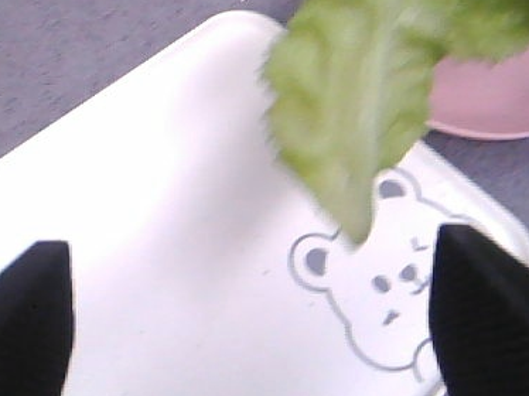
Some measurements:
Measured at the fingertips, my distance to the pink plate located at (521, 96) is 16 inches.
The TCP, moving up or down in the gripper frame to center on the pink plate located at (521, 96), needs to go 4 inches down.
